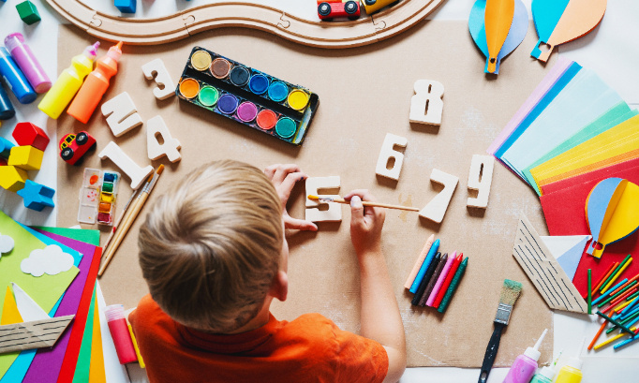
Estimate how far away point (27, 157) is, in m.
1.140
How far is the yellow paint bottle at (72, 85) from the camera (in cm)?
115.0
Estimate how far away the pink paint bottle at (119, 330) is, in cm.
108.2
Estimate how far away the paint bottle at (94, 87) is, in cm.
114.5
